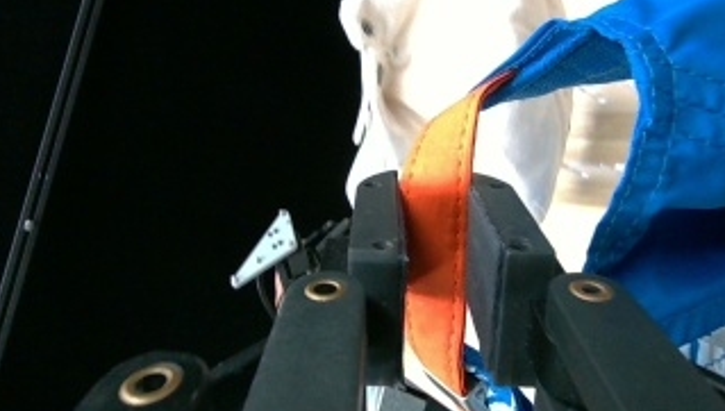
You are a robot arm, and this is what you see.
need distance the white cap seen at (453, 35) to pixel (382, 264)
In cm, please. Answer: 24.3 cm
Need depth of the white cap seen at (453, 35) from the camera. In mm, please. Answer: 288 mm
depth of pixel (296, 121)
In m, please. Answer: 1.379 m
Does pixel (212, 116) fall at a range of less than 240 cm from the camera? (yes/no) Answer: yes
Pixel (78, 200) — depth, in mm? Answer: 1114 mm
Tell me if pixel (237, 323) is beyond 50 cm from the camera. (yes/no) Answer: yes
